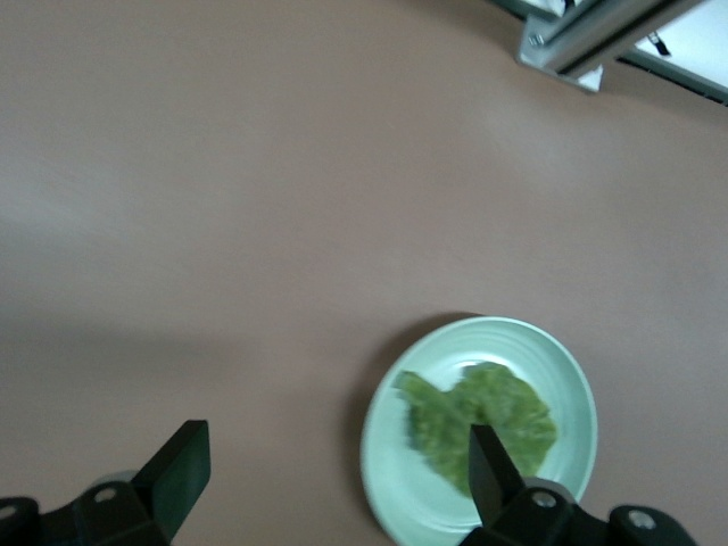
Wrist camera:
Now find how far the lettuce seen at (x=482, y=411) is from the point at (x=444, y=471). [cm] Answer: 5.6 cm
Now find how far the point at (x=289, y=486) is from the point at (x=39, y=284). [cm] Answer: 22.0 cm
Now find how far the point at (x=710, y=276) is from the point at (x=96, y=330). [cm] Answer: 53.1 cm
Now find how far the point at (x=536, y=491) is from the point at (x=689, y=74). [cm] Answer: 46.1 cm
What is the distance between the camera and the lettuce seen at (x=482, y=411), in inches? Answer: 13.6 in
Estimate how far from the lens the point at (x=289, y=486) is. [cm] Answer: 32.5 cm
